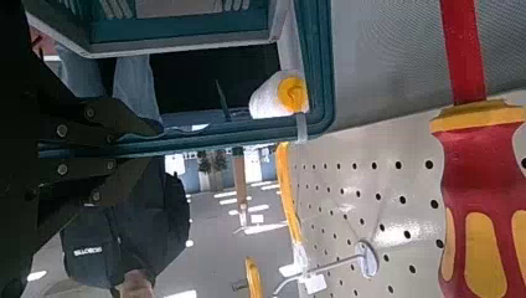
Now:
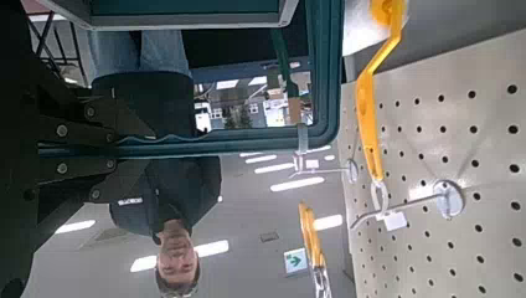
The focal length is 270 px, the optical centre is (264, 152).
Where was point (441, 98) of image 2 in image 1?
[354, 166]
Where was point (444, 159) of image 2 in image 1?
[361, 221]
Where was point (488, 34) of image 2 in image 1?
[387, 113]
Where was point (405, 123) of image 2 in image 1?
[331, 184]
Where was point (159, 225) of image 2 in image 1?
[118, 277]
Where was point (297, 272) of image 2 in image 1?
out of view
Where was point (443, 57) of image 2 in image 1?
[353, 131]
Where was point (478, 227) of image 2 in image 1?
[390, 288]
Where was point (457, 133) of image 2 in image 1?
[370, 198]
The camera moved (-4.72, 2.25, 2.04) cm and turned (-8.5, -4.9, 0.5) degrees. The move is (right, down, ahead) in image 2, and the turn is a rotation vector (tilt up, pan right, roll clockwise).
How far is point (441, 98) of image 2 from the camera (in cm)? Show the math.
Same point in image 1: (354, 166)
Lens distortion: small
Corrected for the turn = (354, 166) rotated by (8.5, 4.9, -0.5) degrees = (381, 125)
Disparity in x = 381 - 441 = -60 px
Pixels from centre = 381 - 264 = 117 px
Depth = (focal length * move right - pixels from centre * move ahead) / disparity = (270 * (-4.72) - 117 * 2.04) / (-60) = (-1274.4 - 238.68) / (-60) = -1513.08 / (-60) = 25.2 cm
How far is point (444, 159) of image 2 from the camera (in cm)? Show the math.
Same point in image 1: (361, 221)
Lens distortion: small
Corrected for the turn = (361, 221) rotated by (8.5, 4.9, -0.5) degrees = (385, 180)
Disparity in x = 385 - 444 = -59 px
Pixels from centre = 385 - 264 = 121 px
Depth = (focal length * move right - pixels from centre * move ahead) / disparity = (270 * (-4.72) - 121 * 2.04) / (-59) = (-1274.4 - 246.84) / (-59) = -1521.24 / (-59) = 25.8 cm
